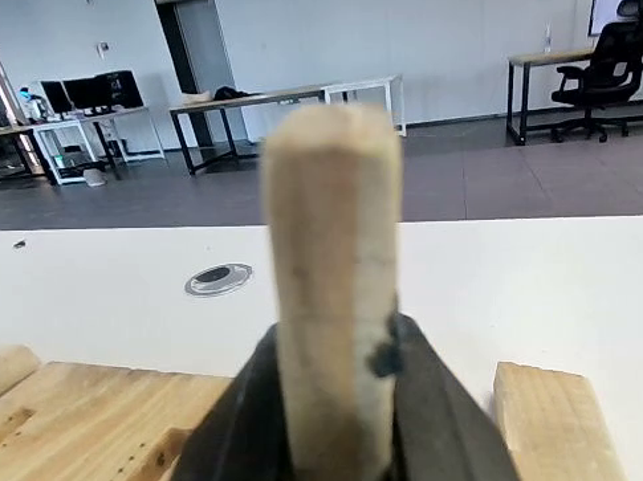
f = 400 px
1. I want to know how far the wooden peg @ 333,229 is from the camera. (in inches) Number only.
2.1
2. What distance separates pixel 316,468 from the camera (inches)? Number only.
2.3
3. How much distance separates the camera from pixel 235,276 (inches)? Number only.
13.8
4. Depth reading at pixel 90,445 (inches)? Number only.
6.1
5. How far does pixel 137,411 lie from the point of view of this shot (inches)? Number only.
6.5
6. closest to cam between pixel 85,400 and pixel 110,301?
pixel 85,400
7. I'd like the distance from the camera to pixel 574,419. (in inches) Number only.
5.2
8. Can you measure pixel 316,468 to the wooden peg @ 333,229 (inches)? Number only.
1.4
